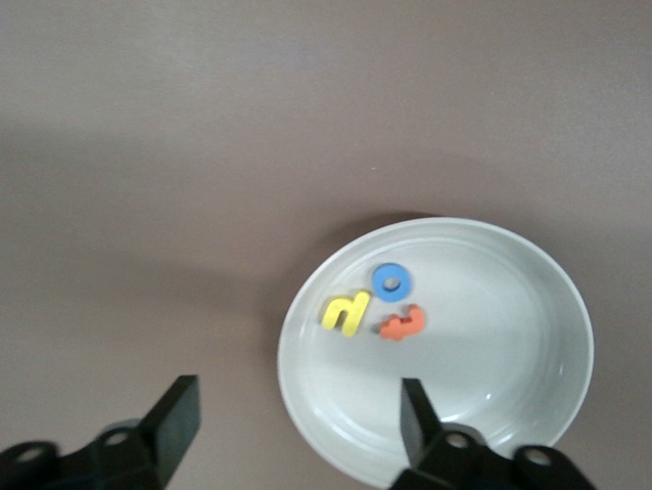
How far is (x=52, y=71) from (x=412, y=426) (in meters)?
0.289

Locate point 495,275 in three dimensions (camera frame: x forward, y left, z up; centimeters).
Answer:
(24.9, -10.7, -1.9)

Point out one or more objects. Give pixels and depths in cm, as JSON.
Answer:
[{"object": "beige plate", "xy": [531, 296], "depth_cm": 24.8}]

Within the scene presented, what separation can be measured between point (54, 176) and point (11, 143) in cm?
3.4

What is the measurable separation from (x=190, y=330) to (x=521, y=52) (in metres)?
0.280

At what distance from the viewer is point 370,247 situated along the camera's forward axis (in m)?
0.242

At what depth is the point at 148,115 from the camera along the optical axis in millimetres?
251

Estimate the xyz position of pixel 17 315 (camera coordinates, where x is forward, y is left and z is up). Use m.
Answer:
(0.296, 0.232, -0.053)

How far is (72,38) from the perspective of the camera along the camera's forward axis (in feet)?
0.797

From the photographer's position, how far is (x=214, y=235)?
0.268 metres

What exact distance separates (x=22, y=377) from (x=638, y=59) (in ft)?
1.553

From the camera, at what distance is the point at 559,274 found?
0.762ft

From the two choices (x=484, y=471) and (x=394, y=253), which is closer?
(x=484, y=471)

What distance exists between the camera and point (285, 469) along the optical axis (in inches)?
12.24

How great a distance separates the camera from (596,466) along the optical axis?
0.937 feet

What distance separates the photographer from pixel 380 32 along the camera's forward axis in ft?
0.750

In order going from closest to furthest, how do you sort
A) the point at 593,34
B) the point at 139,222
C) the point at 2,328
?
the point at 593,34 < the point at 139,222 < the point at 2,328

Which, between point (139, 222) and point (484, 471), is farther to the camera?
point (139, 222)
